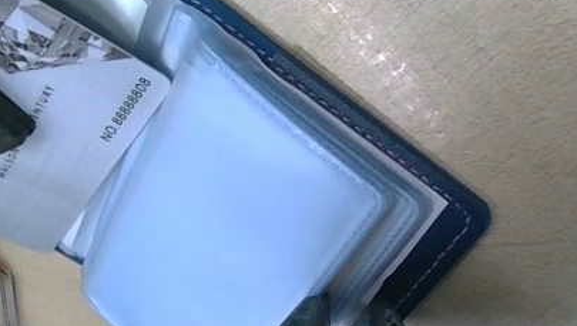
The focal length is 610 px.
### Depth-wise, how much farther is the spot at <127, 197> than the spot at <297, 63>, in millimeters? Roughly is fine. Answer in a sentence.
Relative to the spot at <297, 63>, the spot at <127, 197> is further back by 29 millimetres.

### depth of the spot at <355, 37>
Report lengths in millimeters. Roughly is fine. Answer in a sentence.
Relative to the camera, the spot at <355, 37> sits at a depth of 126 millimetres.

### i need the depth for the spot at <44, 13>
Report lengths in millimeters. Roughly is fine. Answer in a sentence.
Seen from the camera, the spot at <44, 13> lies at a depth of 140 millimetres.

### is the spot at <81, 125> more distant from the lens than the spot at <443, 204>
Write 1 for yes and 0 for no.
1

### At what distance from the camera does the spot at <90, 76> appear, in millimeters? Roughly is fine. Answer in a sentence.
From the lens, the spot at <90, 76> is about 148 millimetres away.

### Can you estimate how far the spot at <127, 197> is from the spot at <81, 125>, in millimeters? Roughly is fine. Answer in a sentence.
The direct distance between the spot at <81, 125> and the spot at <127, 197> works out to 21 millimetres.

